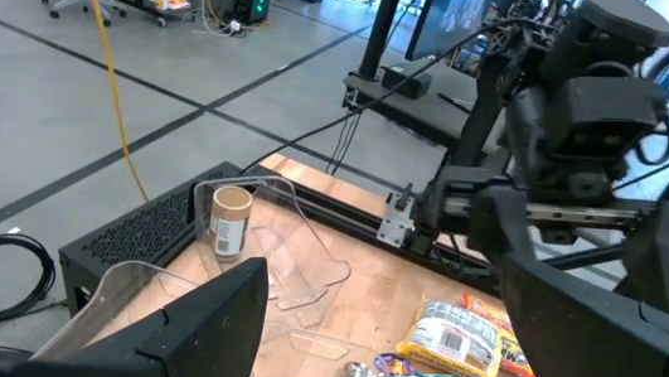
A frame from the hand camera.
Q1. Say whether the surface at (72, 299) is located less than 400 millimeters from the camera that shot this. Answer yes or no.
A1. no

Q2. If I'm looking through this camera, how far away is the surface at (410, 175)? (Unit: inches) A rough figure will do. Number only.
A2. 111

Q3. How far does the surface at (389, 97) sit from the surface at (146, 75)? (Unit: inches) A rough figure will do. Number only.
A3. 99

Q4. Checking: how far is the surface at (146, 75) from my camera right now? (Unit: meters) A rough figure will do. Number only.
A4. 3.02

